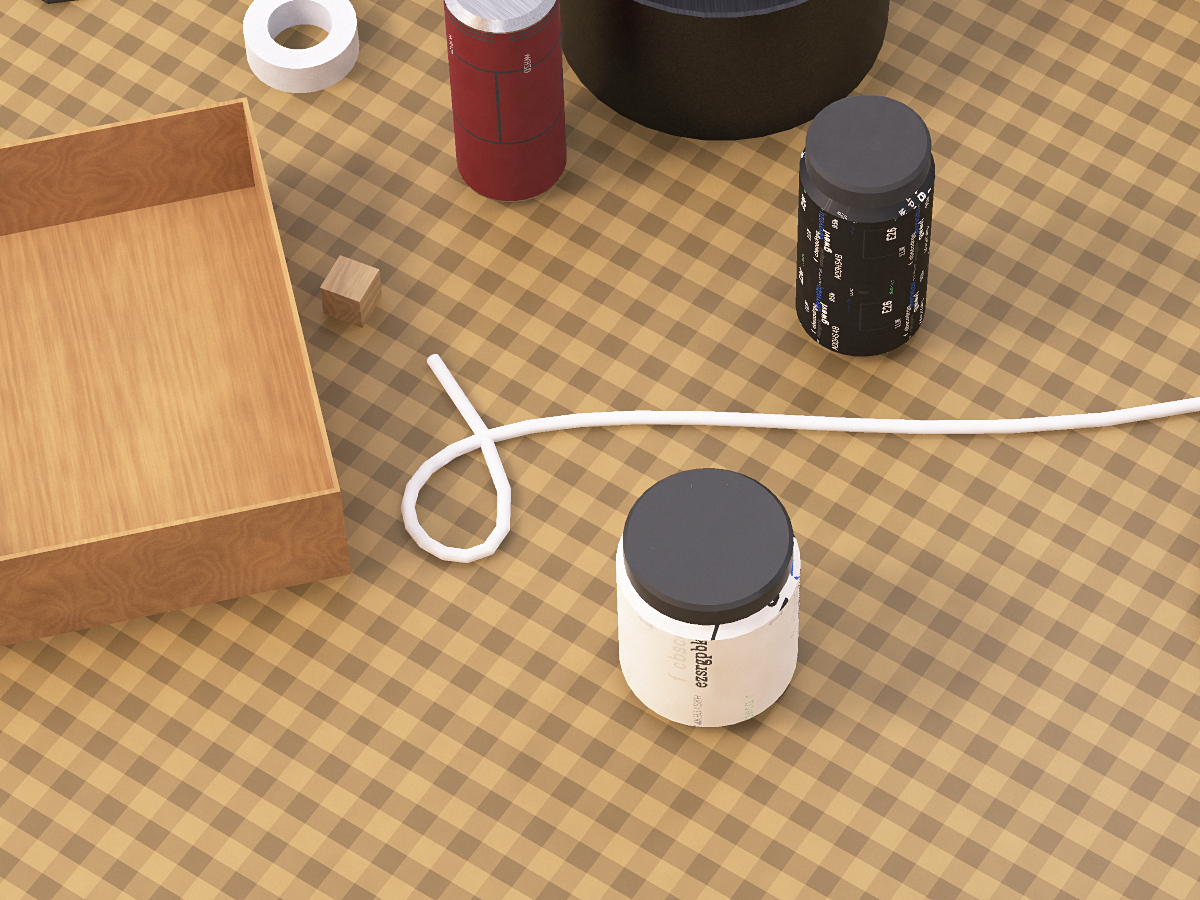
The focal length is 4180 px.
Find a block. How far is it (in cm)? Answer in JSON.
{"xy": [351, 291], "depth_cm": 195.1}
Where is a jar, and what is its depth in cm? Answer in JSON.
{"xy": [708, 597], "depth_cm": 176.0}
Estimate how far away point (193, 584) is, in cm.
186.5
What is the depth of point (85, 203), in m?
1.990
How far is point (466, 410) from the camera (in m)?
1.929
